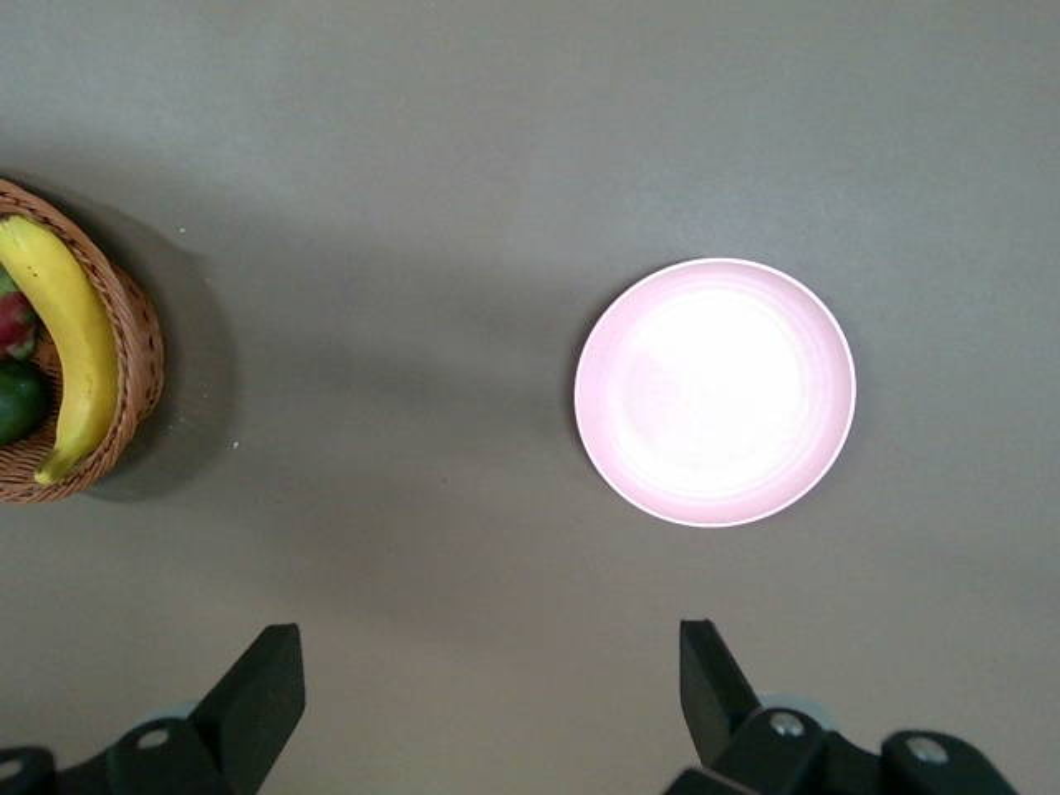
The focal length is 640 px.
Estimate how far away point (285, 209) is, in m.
0.50
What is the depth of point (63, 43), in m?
0.49
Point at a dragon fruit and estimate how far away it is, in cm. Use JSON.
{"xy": [17, 313], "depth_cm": 46.0}
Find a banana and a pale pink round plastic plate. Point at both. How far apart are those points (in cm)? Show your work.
Banana: at (38, 260), depth ≈ 42.4 cm
Pale pink round plastic plate: at (716, 390), depth ≈ 47.1 cm
Gap across the image ≈ 47.3 cm
Depth gap = 47.1 - 42.4 = 4.7 cm
Distance = √(gap across the image² + depth gap²) = √(47.3² + 4.7²) = 47.5 cm
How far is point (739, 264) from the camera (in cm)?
44.3
